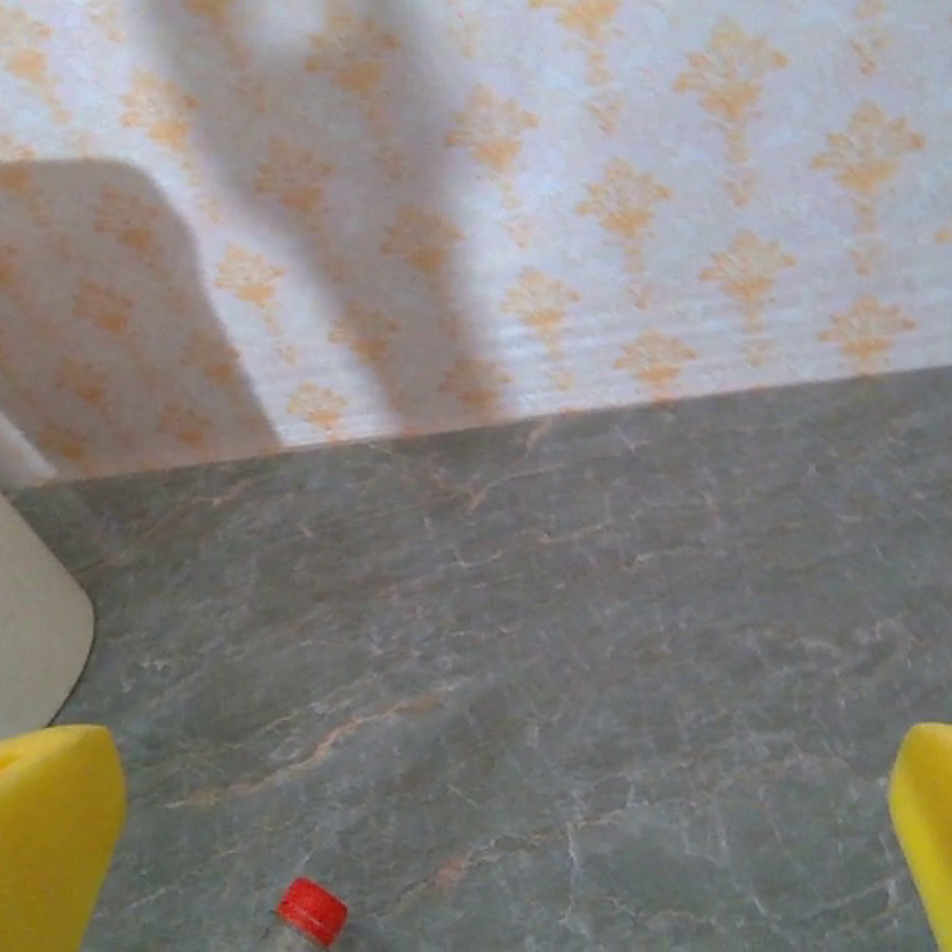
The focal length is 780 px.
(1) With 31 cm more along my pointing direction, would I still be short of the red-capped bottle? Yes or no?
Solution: no
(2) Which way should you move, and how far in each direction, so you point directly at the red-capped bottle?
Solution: left 8.6 cm, down 25.3 cm
